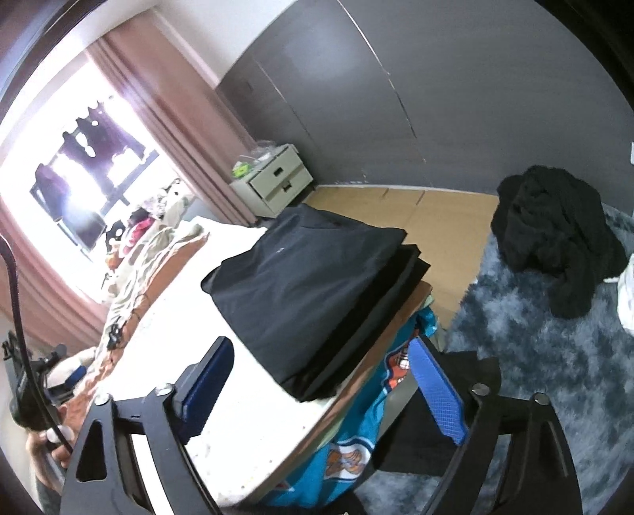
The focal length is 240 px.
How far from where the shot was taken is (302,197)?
5.619 feet

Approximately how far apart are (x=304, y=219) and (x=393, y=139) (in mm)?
894

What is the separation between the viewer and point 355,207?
1324 millimetres

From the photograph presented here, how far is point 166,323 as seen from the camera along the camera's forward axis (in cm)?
73.4

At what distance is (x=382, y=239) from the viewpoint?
300mm

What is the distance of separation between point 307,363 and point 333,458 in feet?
0.928

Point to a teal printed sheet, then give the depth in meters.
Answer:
(357, 448), 0.368 meters

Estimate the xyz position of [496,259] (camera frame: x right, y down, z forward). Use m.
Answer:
(0.587, -0.044, 0.658)

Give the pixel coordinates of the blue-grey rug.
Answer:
[555, 376]

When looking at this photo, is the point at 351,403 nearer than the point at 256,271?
Yes

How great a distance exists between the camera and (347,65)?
0.785m

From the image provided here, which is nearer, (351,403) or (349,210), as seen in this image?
(351,403)

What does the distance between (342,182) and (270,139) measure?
0.653 metres

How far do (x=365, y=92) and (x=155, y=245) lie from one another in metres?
1.358

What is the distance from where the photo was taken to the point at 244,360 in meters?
0.407

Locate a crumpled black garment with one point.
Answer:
(555,234)

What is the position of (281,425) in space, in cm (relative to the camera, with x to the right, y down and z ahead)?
(-5.5, 22.0, 29.9)

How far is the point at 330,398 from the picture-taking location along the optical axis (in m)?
0.308

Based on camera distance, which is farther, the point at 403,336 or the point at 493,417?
the point at 403,336

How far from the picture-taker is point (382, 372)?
1.268 ft
